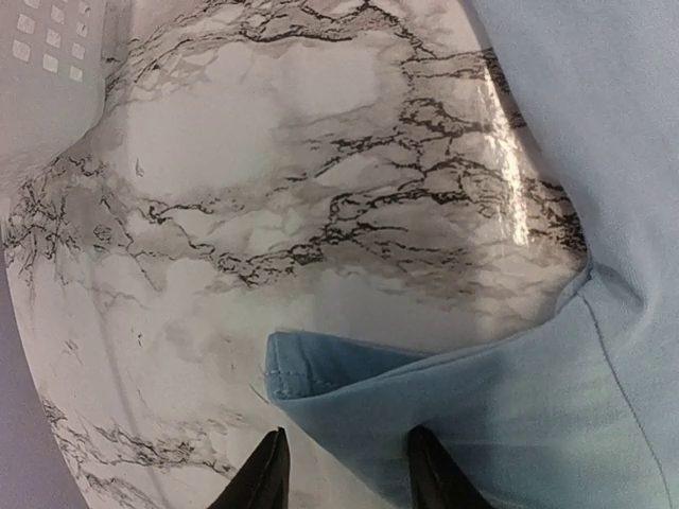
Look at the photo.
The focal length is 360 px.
**Question:** If I drew a straight line from the point at (124, 312) to the point at (526, 268), how long would it be?
A: 23.2 centimetres B: 14.5 centimetres
**Answer:** B: 14.5 centimetres

**Question:** Which is the more distant of the point at (124, 312) and the point at (526, 268)?
A: the point at (526, 268) B: the point at (124, 312)
**Answer:** B: the point at (124, 312)

**Question:** Is the point at (222, 230) in excess of 20 centimetres from the lens?
A: No B: Yes
**Answer:** A: No

